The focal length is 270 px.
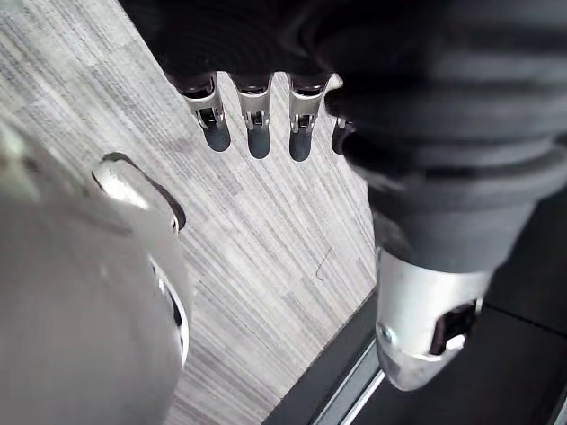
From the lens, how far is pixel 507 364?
82.1cm

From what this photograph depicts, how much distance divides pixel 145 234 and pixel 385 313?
0.542 feet

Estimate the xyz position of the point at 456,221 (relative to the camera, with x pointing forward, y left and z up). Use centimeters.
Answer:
(6.5, -4.1, -0.2)

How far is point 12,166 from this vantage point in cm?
14.1

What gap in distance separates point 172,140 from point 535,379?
116.1 cm

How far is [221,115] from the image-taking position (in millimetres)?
154

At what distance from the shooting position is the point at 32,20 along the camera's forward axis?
1.411ft

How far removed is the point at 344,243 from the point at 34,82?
2.549 feet

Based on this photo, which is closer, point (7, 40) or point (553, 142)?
point (553, 142)

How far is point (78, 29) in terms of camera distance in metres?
0.460

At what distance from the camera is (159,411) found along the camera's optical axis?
130 mm

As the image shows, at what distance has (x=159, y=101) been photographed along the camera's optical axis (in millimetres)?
536

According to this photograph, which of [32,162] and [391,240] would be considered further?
[32,162]

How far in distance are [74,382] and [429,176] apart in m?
0.124

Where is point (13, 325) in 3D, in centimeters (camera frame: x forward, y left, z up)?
(8.2, 8.1, -3.4)

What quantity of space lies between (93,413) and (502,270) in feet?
4.444

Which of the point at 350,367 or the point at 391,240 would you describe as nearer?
the point at 391,240

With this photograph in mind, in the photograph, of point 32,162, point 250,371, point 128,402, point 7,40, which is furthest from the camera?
point 250,371

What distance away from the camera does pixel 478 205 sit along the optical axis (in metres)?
0.060

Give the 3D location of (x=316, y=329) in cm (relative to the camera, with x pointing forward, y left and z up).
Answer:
(83.8, -10.4, -36.5)

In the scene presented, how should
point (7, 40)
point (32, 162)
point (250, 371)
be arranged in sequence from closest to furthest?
point (32, 162)
point (7, 40)
point (250, 371)

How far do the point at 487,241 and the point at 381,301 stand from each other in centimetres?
4.1

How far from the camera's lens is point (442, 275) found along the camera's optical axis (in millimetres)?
75
